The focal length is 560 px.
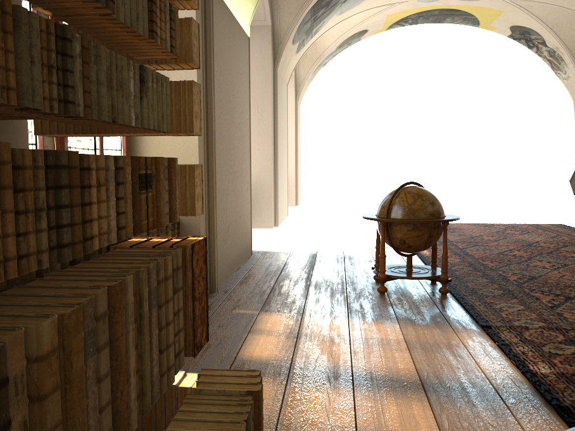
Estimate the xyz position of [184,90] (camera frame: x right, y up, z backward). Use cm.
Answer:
(-51, 62, -279)

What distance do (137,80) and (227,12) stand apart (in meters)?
6.38

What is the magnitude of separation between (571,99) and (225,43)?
64.1 feet

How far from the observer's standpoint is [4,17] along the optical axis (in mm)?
1376

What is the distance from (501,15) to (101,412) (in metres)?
22.6

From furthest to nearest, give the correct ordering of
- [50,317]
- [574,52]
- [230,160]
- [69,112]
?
[574,52] → [230,160] → [69,112] → [50,317]

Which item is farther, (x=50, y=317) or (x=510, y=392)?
(x=510, y=392)

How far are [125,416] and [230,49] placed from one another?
719 cm

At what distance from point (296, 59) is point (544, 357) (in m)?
14.2

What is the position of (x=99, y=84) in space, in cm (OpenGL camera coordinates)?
(-64, 45, -190)

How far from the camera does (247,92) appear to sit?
33.1 ft

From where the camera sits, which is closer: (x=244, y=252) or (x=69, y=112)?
(x=69, y=112)

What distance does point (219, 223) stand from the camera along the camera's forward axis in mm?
7658

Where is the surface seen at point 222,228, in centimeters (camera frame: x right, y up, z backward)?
(-91, -18, -787)

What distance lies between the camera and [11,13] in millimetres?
1396

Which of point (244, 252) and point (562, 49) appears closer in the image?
point (244, 252)

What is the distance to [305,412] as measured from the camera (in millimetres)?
3801

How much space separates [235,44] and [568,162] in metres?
19.0

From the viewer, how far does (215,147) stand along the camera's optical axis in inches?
289

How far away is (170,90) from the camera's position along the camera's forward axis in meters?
2.80

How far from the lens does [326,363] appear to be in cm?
474

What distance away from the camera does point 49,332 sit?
1447mm

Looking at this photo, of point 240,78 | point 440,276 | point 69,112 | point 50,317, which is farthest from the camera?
point 240,78
